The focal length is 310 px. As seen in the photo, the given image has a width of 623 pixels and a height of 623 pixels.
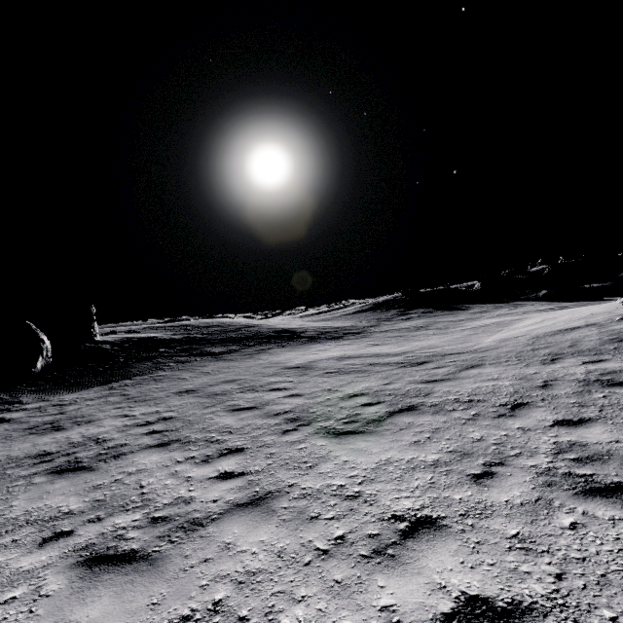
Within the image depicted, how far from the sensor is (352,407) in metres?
8.17

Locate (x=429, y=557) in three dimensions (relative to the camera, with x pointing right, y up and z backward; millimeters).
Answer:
(1126, -2341, -2967)

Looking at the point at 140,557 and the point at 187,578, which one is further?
the point at 140,557

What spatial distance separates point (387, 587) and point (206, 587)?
1733 millimetres

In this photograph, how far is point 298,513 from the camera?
398cm

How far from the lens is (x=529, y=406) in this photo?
241 inches

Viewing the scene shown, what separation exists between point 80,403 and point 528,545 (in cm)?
1525

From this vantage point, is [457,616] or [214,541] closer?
[457,616]

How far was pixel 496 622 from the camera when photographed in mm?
2287

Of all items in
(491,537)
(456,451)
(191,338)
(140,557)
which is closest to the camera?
(491,537)

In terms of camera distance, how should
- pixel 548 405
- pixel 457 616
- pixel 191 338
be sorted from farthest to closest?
1. pixel 191 338
2. pixel 548 405
3. pixel 457 616

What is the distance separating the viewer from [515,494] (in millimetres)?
3668

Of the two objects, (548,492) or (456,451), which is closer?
(548,492)

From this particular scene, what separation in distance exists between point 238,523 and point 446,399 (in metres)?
5.36

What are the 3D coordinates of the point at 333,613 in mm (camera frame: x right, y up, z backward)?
(180, -2481, -2557)

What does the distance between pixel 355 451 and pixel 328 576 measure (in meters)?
2.70

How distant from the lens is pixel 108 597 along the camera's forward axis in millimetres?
3088

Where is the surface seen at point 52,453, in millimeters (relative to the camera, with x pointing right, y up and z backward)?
(-6519, -3559, -7828)

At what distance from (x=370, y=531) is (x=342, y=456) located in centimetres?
201

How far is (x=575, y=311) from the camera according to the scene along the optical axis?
16.0 metres

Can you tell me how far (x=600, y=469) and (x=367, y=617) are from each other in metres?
3.50

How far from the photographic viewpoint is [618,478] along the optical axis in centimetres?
367

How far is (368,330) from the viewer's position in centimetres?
2461
